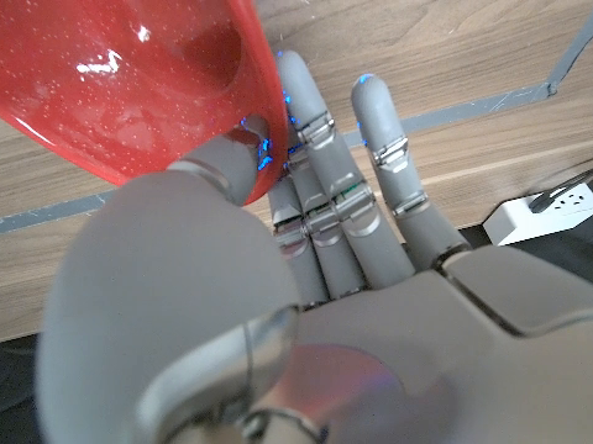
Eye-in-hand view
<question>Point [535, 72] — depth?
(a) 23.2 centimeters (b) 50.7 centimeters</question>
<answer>a</answer>
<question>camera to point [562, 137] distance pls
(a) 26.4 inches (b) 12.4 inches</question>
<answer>b</answer>
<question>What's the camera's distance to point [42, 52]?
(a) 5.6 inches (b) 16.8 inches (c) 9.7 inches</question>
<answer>a</answer>
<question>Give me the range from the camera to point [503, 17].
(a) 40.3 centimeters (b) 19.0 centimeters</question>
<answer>b</answer>
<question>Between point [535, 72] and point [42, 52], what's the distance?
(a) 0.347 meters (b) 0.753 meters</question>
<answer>a</answer>
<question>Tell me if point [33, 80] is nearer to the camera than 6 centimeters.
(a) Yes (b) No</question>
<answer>b</answer>
